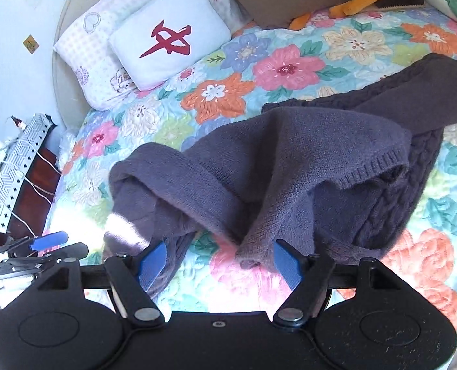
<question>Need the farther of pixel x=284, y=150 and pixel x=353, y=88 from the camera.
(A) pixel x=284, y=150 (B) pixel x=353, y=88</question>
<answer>B</answer>
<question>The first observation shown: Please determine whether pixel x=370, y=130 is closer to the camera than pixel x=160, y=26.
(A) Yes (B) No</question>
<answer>A</answer>
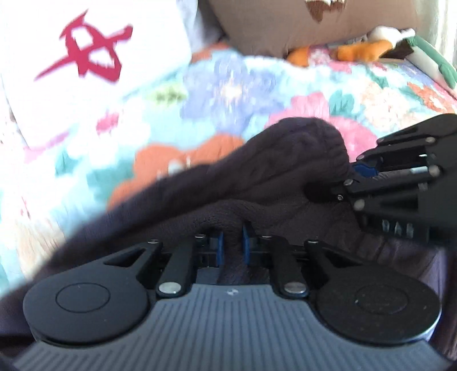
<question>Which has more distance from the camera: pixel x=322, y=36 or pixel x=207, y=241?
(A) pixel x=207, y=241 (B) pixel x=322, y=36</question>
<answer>B</answer>
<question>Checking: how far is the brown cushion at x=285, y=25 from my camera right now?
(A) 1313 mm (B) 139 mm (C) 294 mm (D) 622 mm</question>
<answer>C</answer>
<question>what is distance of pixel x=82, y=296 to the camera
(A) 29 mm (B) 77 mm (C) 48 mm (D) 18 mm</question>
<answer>C</answer>
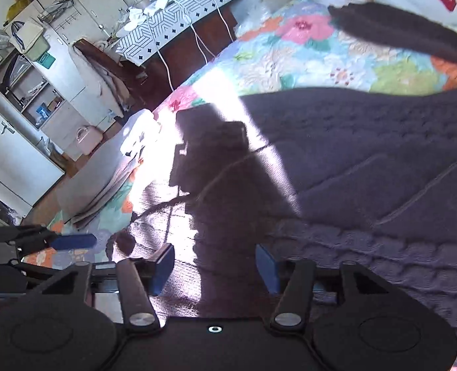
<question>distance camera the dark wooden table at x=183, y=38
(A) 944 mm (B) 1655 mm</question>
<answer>A</answer>
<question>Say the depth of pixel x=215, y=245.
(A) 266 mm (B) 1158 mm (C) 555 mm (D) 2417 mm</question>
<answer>A</answer>
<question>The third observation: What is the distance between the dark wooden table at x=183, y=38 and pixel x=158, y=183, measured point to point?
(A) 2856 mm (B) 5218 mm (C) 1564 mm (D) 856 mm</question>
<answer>D</answer>
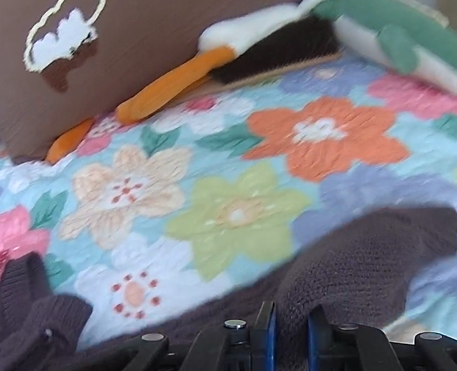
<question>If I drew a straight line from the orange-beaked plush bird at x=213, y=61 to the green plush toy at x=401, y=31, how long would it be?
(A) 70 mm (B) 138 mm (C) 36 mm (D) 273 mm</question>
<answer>D</answer>
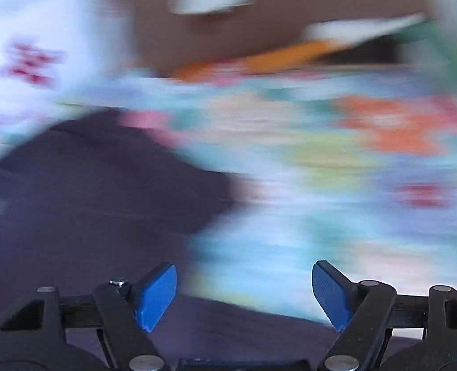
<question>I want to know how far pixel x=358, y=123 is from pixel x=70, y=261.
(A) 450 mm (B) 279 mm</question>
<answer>A</answer>
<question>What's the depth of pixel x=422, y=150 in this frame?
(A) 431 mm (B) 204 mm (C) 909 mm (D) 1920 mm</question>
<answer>A</answer>
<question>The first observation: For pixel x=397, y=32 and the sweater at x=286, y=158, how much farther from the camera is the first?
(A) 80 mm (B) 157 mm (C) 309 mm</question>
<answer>B</answer>
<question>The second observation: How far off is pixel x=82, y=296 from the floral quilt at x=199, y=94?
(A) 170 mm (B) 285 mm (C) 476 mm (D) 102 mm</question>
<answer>B</answer>
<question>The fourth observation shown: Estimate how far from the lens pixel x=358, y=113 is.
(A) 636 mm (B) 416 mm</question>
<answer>B</answer>
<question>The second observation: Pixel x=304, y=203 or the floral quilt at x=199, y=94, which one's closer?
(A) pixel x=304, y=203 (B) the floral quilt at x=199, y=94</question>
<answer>A</answer>
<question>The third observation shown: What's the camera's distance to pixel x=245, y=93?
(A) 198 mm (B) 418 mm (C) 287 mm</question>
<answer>B</answer>
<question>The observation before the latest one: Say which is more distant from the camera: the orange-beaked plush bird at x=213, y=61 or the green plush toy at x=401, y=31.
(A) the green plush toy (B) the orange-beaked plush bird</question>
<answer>B</answer>
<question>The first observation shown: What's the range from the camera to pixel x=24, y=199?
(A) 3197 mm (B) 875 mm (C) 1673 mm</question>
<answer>B</answer>
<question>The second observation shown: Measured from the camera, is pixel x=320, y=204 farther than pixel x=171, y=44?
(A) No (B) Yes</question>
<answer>A</answer>
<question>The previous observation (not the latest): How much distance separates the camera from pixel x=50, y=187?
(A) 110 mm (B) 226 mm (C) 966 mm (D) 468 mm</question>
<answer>D</answer>
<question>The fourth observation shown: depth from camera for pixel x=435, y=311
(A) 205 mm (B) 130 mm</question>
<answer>A</answer>
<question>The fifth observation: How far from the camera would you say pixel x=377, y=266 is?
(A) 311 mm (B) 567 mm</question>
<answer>A</answer>
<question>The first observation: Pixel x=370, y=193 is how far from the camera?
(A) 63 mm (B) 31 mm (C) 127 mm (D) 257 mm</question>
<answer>D</answer>
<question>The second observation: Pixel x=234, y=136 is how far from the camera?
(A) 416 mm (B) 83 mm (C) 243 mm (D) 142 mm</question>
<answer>C</answer>
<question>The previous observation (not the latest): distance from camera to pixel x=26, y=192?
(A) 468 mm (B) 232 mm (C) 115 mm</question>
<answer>A</answer>
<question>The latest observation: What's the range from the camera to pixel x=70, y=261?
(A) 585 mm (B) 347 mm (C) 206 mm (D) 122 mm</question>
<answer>B</answer>
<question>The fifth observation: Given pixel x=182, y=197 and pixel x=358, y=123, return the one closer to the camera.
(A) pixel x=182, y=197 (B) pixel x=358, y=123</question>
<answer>A</answer>
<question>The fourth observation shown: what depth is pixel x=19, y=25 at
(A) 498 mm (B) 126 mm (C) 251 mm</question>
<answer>A</answer>
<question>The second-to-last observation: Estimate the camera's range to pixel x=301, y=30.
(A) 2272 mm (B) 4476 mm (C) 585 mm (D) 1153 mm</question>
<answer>C</answer>
